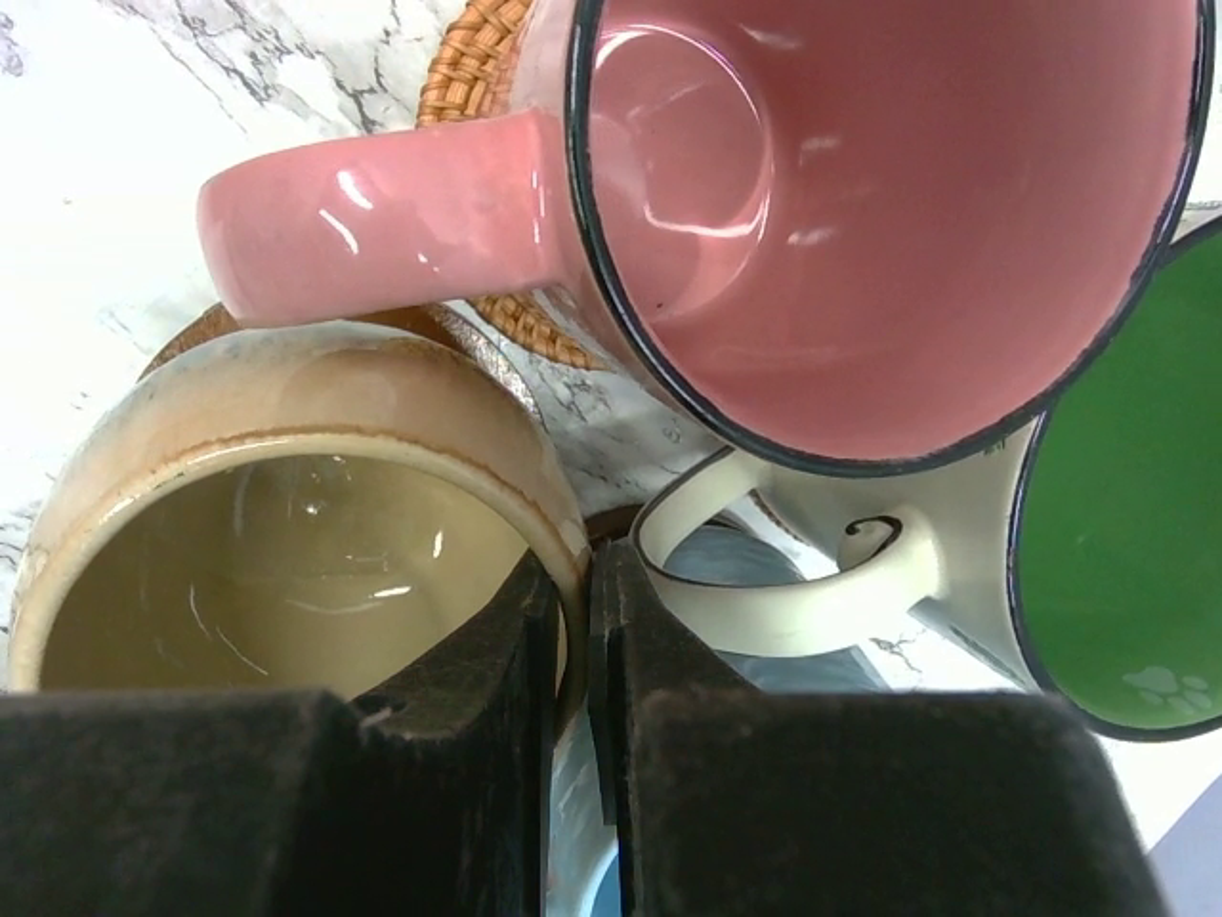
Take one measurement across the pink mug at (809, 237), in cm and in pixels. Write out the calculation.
Physical span ~ 12.5 cm
Edge pixels: (203, 237), (1169, 237)
Span in pixels = 1169 - 203 = 966 px
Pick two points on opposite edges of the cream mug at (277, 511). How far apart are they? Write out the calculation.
Physical span ~ 8.1 cm
Edge pixels: (49, 498), (583, 530)
Span in pixels = sqrt((583 - 49)**2 + (530 - 498)**2) = 535 px
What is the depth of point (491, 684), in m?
0.079
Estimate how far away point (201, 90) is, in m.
0.170
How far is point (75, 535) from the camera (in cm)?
10.1
